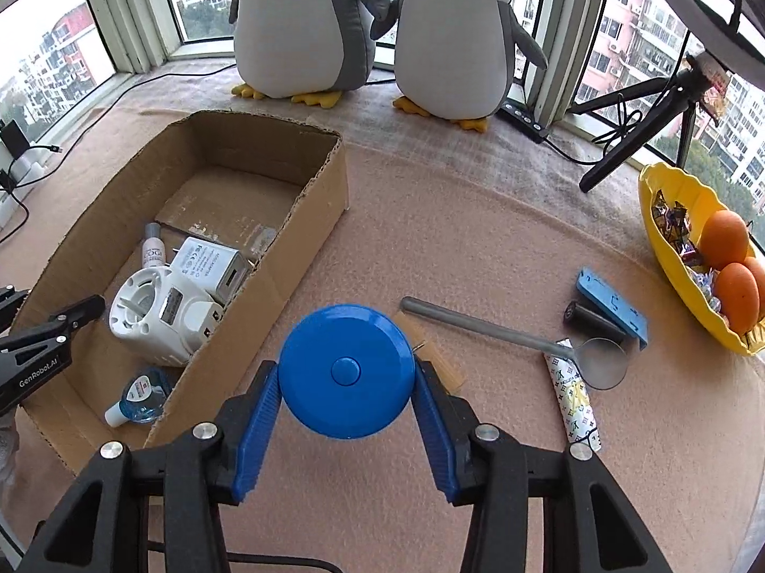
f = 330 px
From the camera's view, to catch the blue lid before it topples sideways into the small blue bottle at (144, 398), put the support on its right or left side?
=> Left.
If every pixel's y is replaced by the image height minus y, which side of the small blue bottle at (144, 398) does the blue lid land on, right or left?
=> Right.
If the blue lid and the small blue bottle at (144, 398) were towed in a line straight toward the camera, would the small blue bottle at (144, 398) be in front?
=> No.
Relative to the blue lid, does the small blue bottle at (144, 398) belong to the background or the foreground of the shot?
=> The background.
